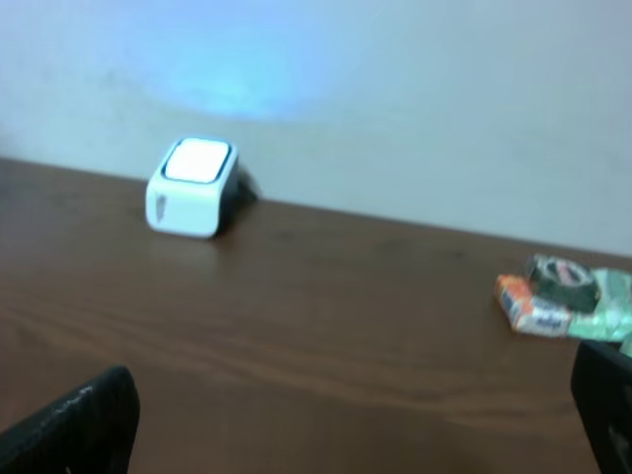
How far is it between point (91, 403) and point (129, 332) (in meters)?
0.313

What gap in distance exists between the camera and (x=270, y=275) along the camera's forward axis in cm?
46.5

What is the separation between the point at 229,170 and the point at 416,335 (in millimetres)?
299

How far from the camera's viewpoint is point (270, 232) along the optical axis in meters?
0.553

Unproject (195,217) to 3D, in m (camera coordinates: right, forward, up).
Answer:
(-0.141, 0.513, 0.023)

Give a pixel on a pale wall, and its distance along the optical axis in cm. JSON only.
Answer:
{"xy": [450, 105], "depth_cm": 54.6}

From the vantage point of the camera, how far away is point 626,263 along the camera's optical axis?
568 millimetres

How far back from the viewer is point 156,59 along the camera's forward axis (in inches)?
23.28

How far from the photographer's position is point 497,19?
494 mm

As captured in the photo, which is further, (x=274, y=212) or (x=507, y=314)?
(x=274, y=212)

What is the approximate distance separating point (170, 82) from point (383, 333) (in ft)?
1.486

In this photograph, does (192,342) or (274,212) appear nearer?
(192,342)

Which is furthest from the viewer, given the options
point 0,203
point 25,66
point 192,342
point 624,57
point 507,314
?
point 25,66

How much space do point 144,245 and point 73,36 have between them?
332mm

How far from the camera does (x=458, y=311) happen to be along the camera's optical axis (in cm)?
43.8

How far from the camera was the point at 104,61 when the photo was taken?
1.991 ft

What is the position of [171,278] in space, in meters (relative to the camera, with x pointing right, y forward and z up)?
(-0.146, 0.444, -0.042)

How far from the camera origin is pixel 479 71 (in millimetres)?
522
